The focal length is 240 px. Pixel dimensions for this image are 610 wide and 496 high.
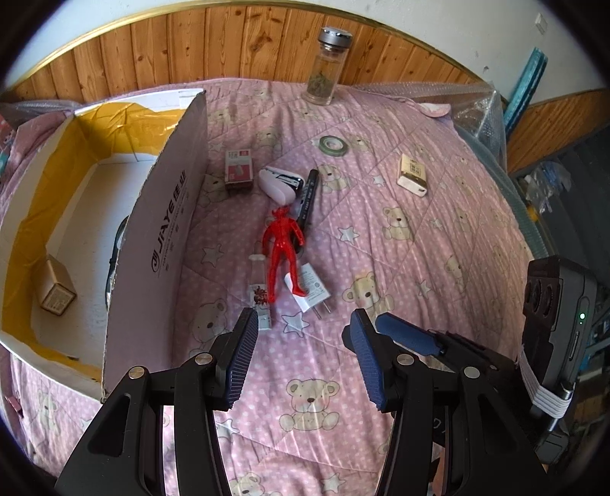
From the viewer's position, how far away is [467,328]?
0.269 meters

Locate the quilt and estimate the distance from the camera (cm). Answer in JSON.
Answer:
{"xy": [439, 237], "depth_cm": 33.3}

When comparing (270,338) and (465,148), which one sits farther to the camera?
(465,148)

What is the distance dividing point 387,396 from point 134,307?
6.07 inches

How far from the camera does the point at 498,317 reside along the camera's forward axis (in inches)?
11.41

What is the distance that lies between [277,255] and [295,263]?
25 millimetres

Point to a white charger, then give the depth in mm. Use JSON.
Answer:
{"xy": [315, 290], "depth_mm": 236}

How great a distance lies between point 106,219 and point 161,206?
16.7 centimetres

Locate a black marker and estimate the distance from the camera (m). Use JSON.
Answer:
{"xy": [307, 202], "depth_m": 0.295}

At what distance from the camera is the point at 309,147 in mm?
367

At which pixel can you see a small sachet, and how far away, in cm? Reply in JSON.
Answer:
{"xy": [261, 301], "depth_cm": 23.0}

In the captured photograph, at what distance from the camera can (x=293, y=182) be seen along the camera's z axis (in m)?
0.299

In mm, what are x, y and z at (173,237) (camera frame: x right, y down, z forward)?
(-122, -14, 201)

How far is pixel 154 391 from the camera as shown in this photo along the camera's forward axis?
61mm

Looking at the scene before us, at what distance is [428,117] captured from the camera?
585mm

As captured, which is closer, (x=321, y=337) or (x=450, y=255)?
(x=321, y=337)

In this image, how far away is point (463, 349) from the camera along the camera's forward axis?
0.445 feet

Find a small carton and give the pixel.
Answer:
(57, 290)

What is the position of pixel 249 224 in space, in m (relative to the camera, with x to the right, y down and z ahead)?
(-0.061, -0.033, 0.268)

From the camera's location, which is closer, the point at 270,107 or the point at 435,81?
the point at 270,107

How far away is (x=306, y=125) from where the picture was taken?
1.310 ft

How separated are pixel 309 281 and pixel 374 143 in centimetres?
33.4
